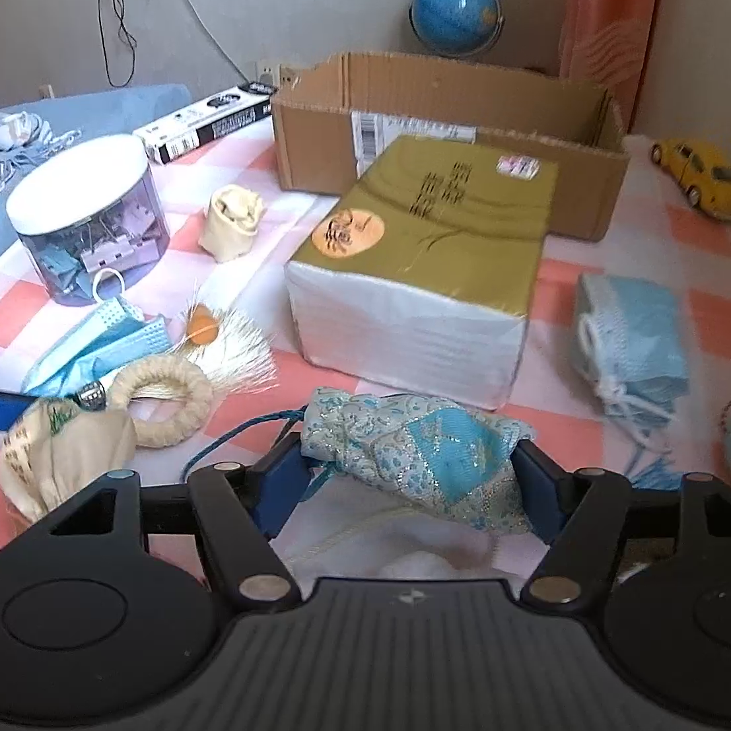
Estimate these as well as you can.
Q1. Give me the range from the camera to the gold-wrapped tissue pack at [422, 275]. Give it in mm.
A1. about 180 millimetres

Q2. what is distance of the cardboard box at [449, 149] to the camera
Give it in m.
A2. about 0.254 metres

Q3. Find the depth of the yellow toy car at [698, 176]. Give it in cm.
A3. about 34.0 centimetres

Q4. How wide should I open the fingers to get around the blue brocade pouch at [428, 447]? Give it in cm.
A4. about 3.0 centimetres

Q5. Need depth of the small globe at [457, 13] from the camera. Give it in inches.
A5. about 35.2 inches

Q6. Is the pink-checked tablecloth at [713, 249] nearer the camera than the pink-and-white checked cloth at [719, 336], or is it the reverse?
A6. the pink-and-white checked cloth

